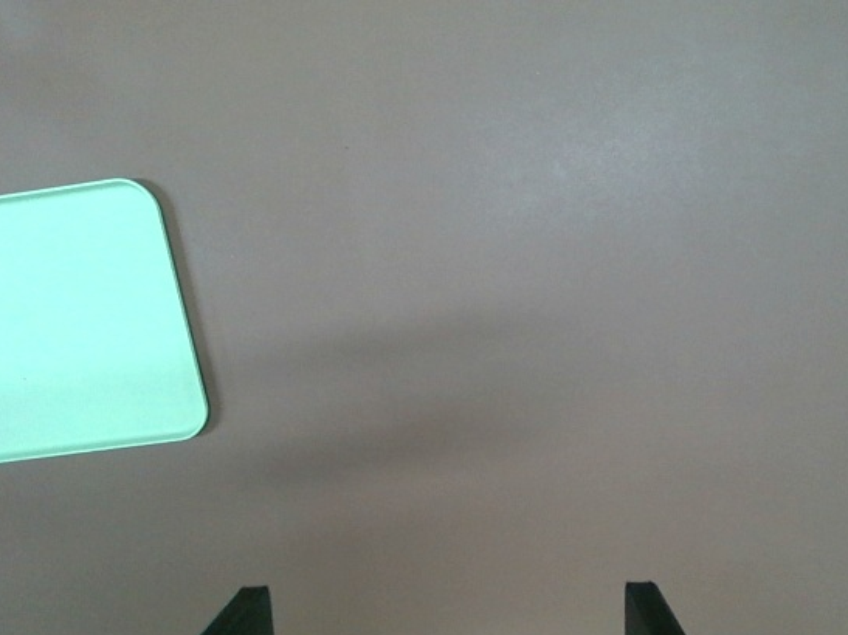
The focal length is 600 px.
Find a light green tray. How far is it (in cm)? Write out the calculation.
Pixel: (93, 370)
Edges: (68, 187), (100, 449)
Span in the image = sqrt((100 - 68)^2 + (449 - 187)^2) = 264 px
Physical span: about 26.9 cm
Depth = focal length * physical span / span in the image = 600 * 26.9 / 264 = 61.1 cm
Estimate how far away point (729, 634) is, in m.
0.667
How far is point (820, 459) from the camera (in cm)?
61.9
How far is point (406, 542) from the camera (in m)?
0.655
